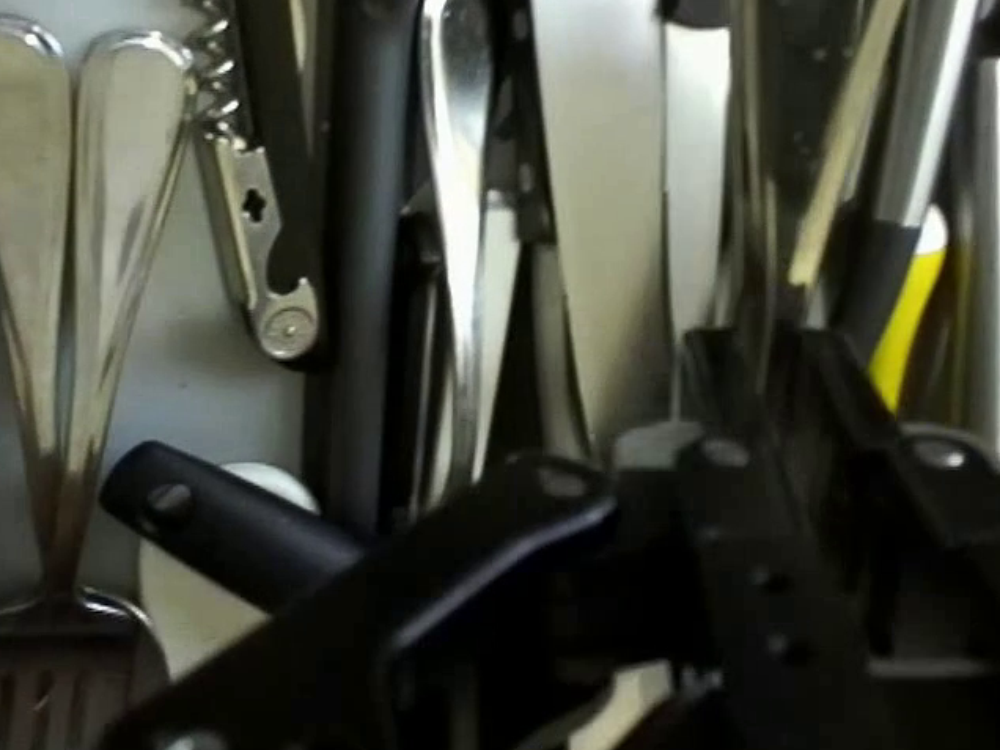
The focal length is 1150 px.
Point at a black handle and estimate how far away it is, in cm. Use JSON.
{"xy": [246, 536], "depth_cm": 29.1}
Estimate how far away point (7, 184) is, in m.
0.254
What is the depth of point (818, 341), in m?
0.161
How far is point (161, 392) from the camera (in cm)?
29.6
